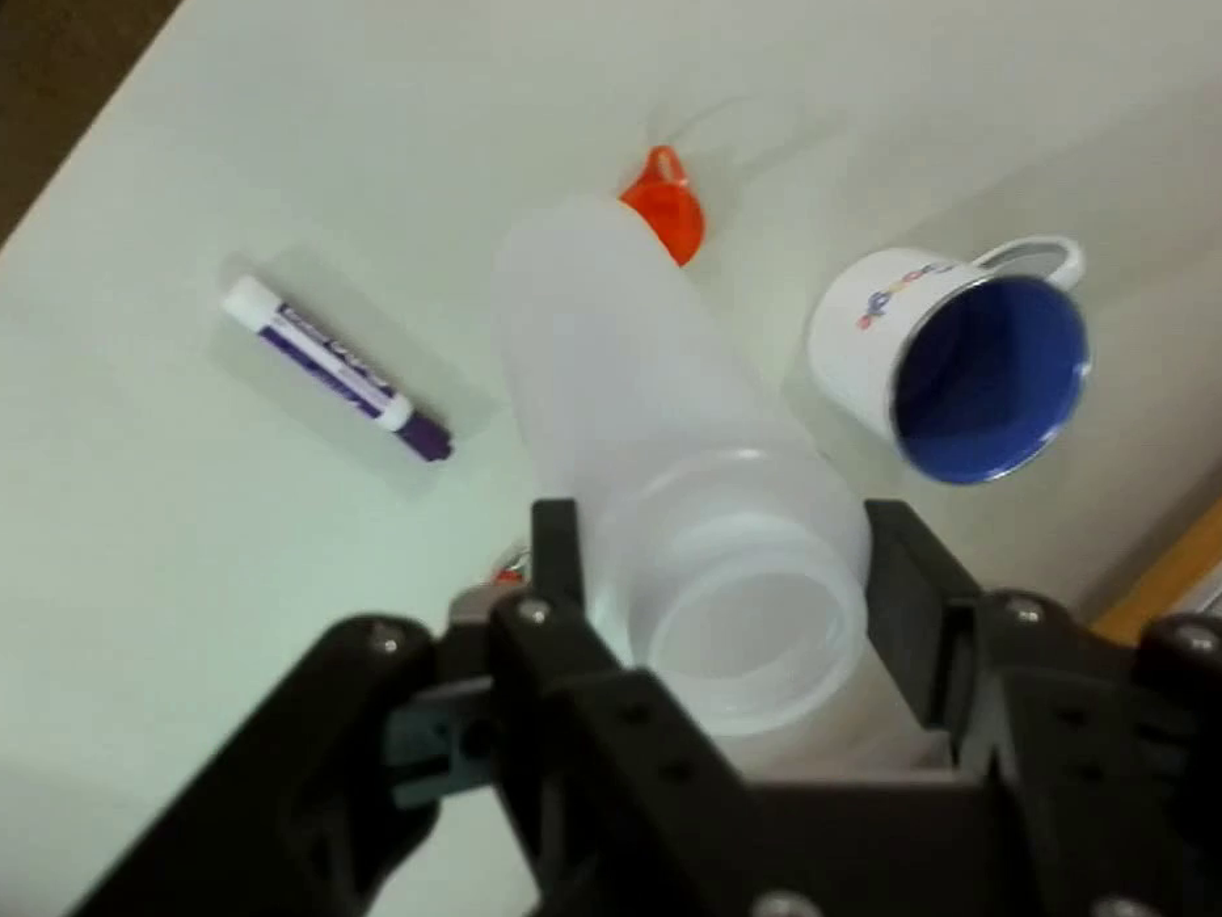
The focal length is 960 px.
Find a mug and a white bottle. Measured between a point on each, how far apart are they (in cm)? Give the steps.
Mug: at (948, 353), depth ≈ 47.9 cm
White bottle: at (721, 517), depth ≈ 14.1 cm
Offset across the image ≈ 18.6 cm
Depth offset = 47.9 - 14.1 = 33.8 cm
Distance = √(offset across the image² + depth offset²) = √(18.6² + 33.8²) = 38.6 cm
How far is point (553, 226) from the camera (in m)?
0.247
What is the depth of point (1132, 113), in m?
0.474
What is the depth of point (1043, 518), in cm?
56.6
